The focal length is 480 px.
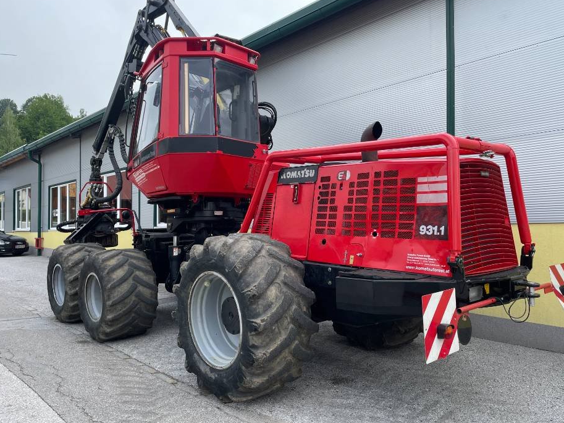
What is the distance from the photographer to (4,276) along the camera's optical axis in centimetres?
1219

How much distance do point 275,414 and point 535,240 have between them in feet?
12.2

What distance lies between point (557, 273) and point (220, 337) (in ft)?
9.15

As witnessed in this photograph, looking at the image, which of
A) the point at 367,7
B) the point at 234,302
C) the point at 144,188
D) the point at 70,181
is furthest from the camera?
the point at 70,181

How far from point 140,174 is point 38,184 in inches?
720

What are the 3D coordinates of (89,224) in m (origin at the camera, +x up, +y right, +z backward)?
(-0.20, -2.94, -7.36)

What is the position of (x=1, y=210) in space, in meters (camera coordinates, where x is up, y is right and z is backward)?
(0.03, -16.72, -28.67)

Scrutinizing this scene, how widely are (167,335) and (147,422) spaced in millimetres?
2532

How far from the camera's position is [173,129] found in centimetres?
508

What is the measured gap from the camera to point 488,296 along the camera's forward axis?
332cm

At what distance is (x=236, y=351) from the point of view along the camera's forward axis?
3.65 metres

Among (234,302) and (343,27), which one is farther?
(343,27)

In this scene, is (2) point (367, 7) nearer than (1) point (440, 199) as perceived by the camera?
No

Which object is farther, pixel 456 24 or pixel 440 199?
pixel 456 24

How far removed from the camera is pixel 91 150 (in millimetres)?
17043

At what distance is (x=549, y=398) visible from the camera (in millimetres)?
3767

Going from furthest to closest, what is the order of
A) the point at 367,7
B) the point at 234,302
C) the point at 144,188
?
the point at 367,7 > the point at 144,188 > the point at 234,302

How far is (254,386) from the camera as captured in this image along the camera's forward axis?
335 centimetres

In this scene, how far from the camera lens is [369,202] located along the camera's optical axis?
357 centimetres

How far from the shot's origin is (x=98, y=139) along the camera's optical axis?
26.0 feet

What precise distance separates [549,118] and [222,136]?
368 cm

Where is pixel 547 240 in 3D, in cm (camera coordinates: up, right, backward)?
(-32, 296, -535)

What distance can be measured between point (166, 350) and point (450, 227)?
3.35m
